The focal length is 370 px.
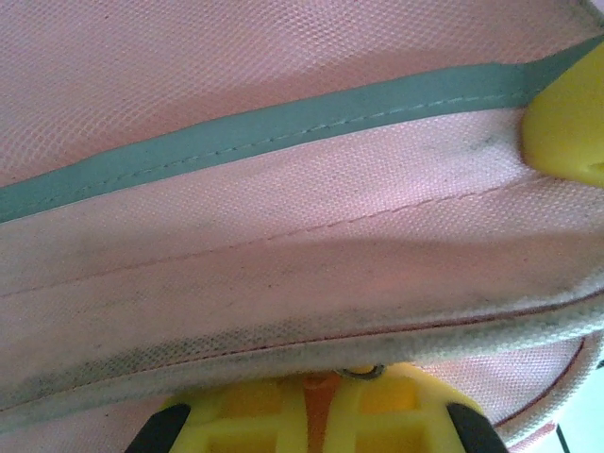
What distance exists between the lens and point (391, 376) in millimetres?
71

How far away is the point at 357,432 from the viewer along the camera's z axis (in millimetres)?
57

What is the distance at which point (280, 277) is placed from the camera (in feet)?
0.254

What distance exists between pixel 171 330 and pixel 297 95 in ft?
0.178

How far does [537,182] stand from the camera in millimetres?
78

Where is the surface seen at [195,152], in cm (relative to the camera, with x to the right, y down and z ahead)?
(-2.2, -1.6, 7.8)

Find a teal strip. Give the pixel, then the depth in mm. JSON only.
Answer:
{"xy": [284, 124], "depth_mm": 77}

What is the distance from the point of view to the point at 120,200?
0.257ft

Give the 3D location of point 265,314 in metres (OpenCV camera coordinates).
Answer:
(-0.007, 0.017, 0.073)

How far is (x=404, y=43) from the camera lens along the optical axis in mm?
78

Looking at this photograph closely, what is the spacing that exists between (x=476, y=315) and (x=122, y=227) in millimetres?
72

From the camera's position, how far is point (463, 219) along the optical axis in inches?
3.12

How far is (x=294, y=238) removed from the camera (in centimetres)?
8.1

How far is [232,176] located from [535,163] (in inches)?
2.43

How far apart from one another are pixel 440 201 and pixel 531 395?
0.052 m
